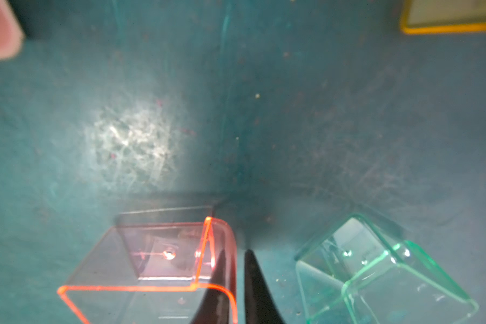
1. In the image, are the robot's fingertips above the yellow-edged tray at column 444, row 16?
No.
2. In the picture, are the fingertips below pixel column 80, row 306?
No.
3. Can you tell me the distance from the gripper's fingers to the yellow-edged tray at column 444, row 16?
About 4.6 inches from the yellow-edged tray at column 444, row 16.
